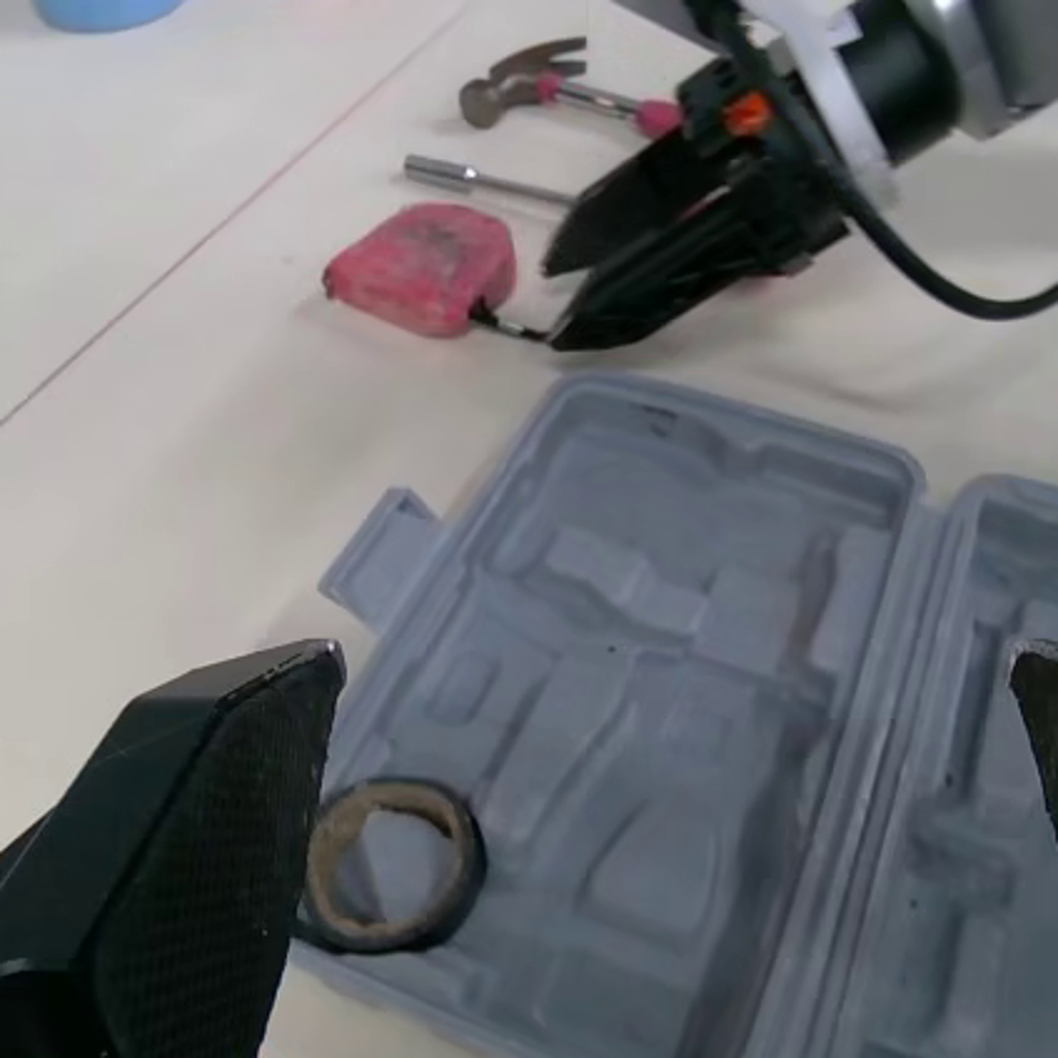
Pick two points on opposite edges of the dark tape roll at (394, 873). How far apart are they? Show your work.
Actual size ~ 4.1 cm
Edge pixels: (390, 952), (399, 780)
Size in pixels = sqrt((399 - 390)**2 + (952 - 780)**2) = 172 px
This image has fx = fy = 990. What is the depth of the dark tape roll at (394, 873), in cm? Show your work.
Depth = focal length * actual size / size in pixels = 990 * 4.1 / 172 = 23.6 cm
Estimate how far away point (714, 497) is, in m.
0.298
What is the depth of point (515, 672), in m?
0.264
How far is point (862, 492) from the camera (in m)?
0.290
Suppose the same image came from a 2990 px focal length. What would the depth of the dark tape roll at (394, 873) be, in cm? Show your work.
Depth = focal length * actual size / size in pixels = 2990 * 4.1 / 172 = 71.3 cm
